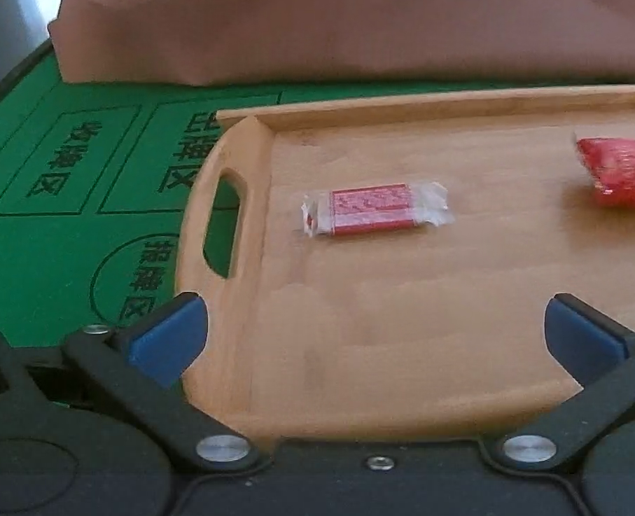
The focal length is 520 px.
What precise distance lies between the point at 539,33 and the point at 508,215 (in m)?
0.234

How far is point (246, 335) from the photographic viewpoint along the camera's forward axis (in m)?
0.247

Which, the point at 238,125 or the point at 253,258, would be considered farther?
the point at 238,125

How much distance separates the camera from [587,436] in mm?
62

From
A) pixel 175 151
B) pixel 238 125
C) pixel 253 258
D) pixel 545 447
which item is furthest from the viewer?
pixel 175 151

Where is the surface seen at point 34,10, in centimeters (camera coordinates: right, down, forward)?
(-61.6, -48.5, 89.8)

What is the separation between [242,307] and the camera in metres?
0.257

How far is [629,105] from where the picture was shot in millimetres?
354

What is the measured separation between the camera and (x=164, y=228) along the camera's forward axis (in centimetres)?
33.0

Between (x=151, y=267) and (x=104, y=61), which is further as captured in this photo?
(x=104, y=61)

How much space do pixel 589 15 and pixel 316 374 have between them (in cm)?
42.7

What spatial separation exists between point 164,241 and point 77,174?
0.418 ft

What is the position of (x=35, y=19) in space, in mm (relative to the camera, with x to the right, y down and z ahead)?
(-618, -470, 914)

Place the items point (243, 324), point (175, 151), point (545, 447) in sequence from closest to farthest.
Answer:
point (545, 447) → point (243, 324) → point (175, 151)

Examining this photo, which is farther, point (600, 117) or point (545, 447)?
point (600, 117)

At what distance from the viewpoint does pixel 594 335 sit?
0.105 meters

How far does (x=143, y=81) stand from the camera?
47.9 cm

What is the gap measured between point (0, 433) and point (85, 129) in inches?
16.91

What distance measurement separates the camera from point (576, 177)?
0.305 m

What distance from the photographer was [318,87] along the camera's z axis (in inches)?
17.37

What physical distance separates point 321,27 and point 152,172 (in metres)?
0.195

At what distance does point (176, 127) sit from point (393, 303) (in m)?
0.259

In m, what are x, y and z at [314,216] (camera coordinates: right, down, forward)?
(-0.002, -0.024, 0.305)
